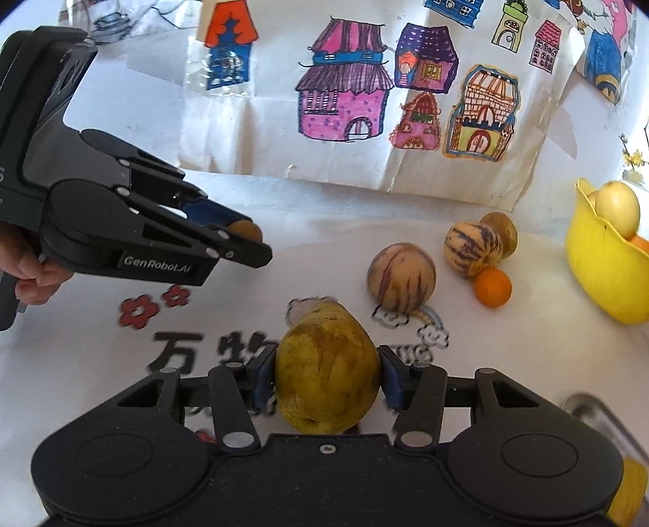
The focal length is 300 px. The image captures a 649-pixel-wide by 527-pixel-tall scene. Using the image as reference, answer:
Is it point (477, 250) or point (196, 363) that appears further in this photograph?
point (477, 250)

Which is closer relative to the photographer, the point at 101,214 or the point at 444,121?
the point at 101,214

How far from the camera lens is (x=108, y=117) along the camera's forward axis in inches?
7.74

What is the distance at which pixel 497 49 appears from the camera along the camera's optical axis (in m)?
0.186

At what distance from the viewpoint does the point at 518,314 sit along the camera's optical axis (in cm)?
22.9

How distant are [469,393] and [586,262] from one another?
0.303 m

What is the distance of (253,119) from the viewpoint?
0.733 feet

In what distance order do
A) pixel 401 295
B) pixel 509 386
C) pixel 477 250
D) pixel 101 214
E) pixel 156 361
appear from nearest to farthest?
pixel 509 386
pixel 101 214
pixel 156 361
pixel 401 295
pixel 477 250

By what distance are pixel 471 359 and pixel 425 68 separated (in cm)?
23.4

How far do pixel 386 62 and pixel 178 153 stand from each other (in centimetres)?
19.9

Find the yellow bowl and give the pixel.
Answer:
(600, 284)

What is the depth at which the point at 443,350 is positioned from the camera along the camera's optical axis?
19.4 cm

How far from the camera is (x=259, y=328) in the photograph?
0.188 meters

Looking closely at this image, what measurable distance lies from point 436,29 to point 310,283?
23.8 centimetres

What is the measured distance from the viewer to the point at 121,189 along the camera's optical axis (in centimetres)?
12.0

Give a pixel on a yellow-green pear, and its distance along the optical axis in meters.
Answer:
(329, 373), 0.106 meters

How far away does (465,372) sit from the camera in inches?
7.17

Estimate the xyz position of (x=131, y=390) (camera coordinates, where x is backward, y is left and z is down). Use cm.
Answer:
(-7.0, 5.6, 3.2)

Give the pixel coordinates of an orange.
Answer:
[493,287]

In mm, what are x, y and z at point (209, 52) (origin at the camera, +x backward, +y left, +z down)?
(-180, 94, -182)
